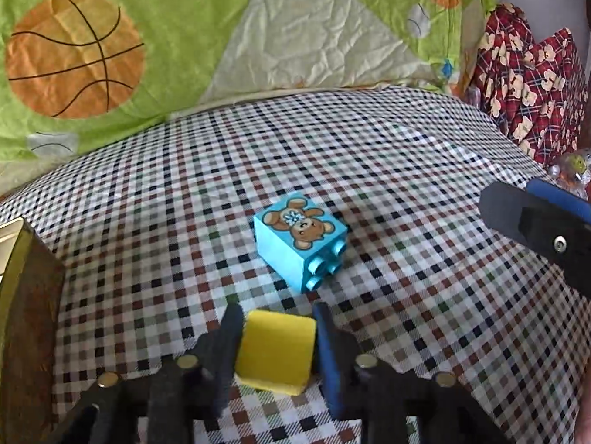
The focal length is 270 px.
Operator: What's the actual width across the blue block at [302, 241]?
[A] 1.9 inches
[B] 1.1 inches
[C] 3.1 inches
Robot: [A] 1.9 inches
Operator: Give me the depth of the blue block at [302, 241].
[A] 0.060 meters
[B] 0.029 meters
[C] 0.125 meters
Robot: [C] 0.125 meters
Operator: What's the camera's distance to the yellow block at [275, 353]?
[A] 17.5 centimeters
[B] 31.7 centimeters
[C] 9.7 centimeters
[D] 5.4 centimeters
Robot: [C] 9.7 centimeters
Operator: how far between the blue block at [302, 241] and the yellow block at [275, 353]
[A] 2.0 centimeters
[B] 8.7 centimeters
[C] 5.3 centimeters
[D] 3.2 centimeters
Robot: [C] 5.3 centimeters
